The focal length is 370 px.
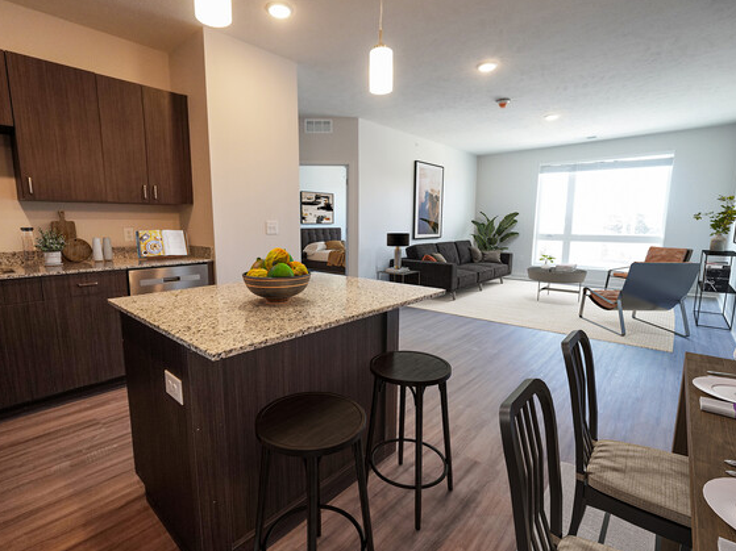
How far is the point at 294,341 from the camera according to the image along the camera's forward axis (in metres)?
1.51

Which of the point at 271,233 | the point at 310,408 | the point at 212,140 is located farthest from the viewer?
the point at 271,233

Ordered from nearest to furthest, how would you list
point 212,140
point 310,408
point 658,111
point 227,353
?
point 227,353
point 310,408
point 212,140
point 658,111

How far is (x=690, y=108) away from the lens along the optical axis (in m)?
5.07

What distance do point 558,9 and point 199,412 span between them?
11.0 feet

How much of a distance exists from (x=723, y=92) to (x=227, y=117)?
542 cm

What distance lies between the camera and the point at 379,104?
4.75m

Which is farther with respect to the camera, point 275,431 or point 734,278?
point 734,278

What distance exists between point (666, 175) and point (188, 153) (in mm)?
7543

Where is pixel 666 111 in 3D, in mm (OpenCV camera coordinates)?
(3932, -2178, 5191)

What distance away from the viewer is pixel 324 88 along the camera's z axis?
4161 millimetres

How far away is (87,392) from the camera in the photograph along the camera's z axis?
2616mm

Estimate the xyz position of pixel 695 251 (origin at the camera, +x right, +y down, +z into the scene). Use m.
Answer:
(5.26, -0.38, 6.35)

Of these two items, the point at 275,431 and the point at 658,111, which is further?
the point at 658,111

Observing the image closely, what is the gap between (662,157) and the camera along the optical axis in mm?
6657

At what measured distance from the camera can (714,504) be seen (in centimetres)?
75

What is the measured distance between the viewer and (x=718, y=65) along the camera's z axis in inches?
145

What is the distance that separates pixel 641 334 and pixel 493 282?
137 inches

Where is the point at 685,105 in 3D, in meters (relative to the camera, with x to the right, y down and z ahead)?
(3.98, -2.14, 4.96)

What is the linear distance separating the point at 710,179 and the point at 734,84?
8.11ft

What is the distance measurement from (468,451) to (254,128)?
2.94 m

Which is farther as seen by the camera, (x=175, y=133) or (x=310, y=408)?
(x=175, y=133)

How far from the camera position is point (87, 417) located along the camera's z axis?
2.32 meters
